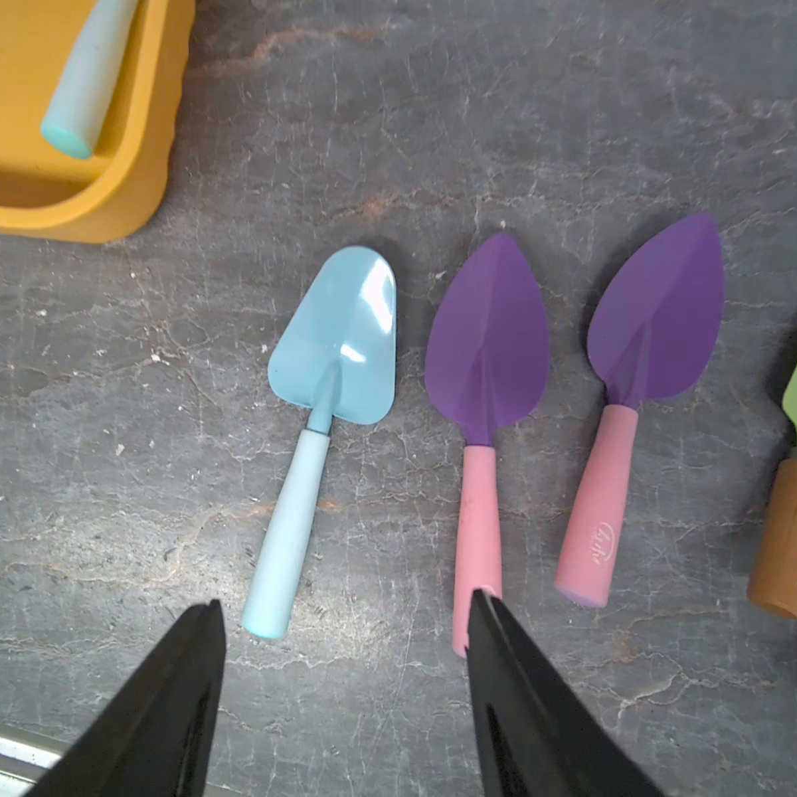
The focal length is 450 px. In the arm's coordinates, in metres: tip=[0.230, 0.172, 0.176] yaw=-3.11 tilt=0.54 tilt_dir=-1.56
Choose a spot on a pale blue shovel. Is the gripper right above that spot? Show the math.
Pale blue shovel: at (331, 369)
Where the gripper would land: (336, 503)
Error right in the image ≈ -0.004 m
Error up in the image ≈ 0.073 m
Image right, in the arm's axes = (cos(yaw), sin(yaw)) = (cos(-3.11), sin(-3.11)) = (-1.000, -0.032)
Image up, in the arm's axes = (-sin(yaw), cos(yaw)) = (0.032, -1.000)
Move = error right · image right + error up · image up = -0.004 · (-1.000, -0.032) + 0.073 · (0.032, -1.000) = (0.006, -0.073) m
New position = tip + move = (0.230, 0.172) + (0.006, -0.073) = (0.236, 0.099) m
Distance to move = √(0.006² + (-0.073)²) = 0.073 m
Lined up (within 0.02 m)? 0.073 ≥ 0.02, so no
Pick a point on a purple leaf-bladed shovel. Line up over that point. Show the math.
Purple leaf-bladed shovel: at (659, 313)
Where the gripper would land: (336, 503)
Error right in the image ≈ 0.189 m
Error up in the image ≈ 0.105 m
Image right, in the arm's axes = (cos(yaw), sin(yaw)) = (cos(-3.11), sin(-3.11)) = (-1.000, -0.032)
Image up, in the arm's axes = (-sin(yaw), cos(yaw)) = (0.032, -1.000)
Move = error right · image right + error up · image up = 0.189 · (-1.000, -0.032) + 0.105 · (0.032, -1.000) = (-0.186, -0.111) m
New position = tip + move = (0.230, 0.172) + (-0.186, -0.111) = (0.044, 0.061) m
Distance to move = √((-0.186)² + (-0.111)²) = 0.217 m
Lined up to begin with (within 0.02 m)? 0.217 ≥ 0.02, so no
